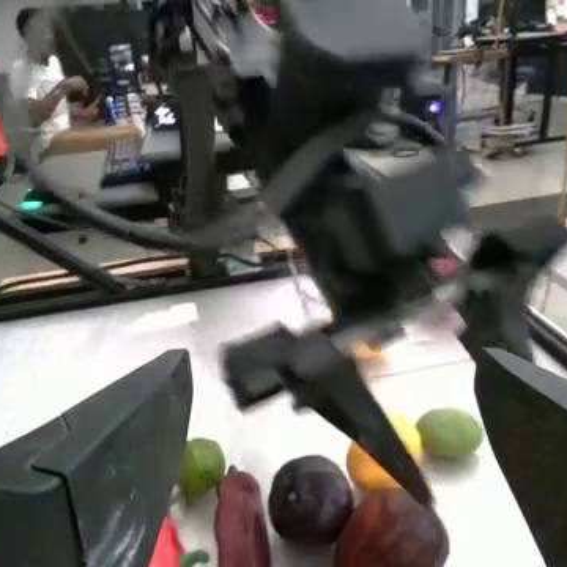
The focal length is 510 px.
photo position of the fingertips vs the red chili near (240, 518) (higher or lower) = higher
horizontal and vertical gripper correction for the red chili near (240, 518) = 45 millimetres to the left / 233 millimetres down
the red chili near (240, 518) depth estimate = 373 millimetres
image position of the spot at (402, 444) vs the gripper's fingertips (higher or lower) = lower
